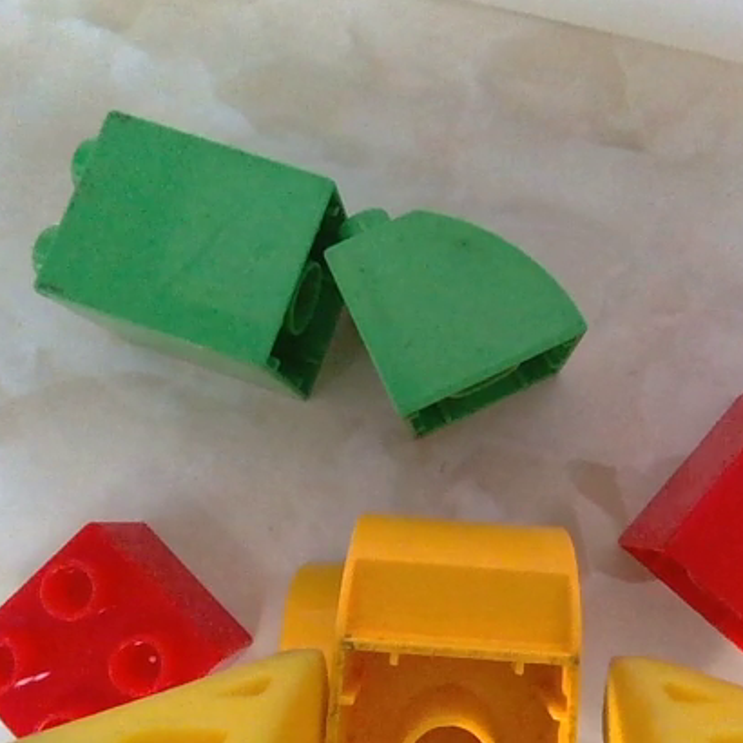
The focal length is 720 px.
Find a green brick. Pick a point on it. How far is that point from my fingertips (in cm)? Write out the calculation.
Where the fingertips would meet: at (466, 690), depth ≈ 9.4 cm
Green brick: at (463, 319), depth ≈ 10.7 cm
Ahead = object depth − fingertip depth = 10.7 − 9.4 = 1.3 cm
Right of the fingertips ≈ 0.0 cm
Down from the fingertips ≈ -5.1 cm
Distance = √(ahead² + right² + down²) = √(1.3² + 0.0² + (-5.1)²) = 5.3 cm
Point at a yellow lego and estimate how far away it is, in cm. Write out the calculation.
Location: (446, 624)
Edges: (330, 687), (577, 687)
Apparent size = 577 − 330 = 247 px
Physical size ≈ 2.9 cm
Distance = focal length × physical size / apparent size = 720 × 2.9 / 247 = 8.5 cm
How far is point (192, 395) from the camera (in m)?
0.138
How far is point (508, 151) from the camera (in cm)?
14.4
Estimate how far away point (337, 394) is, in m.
0.138
